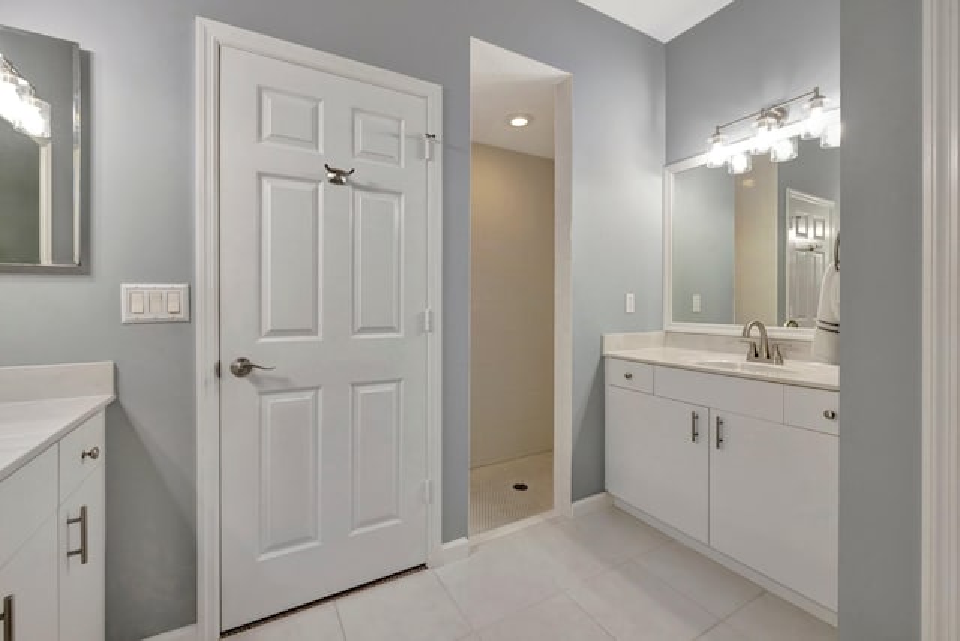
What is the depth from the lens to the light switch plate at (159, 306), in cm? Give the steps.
Edge pixels: (120, 303), (189, 303)
True size across the view ≈ 21.9 cm
Size in the image = 189 - 120 = 69 px
Focal length ≈ 410 px
Depth = focal length * true size / size in the image = 410 * 21.9 / 69 = 130.1 cm
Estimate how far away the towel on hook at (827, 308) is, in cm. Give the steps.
Edge pixels: (830, 265), (826, 363)
True size across the view ≈ 35.2 cm
Size in the image = sqrt((830 - 826)^2 + (363 - 265)^2) = 98 px
Depth = focal length * true size / size in the image = 410 * 35.2 / 98 = 147.3 cm
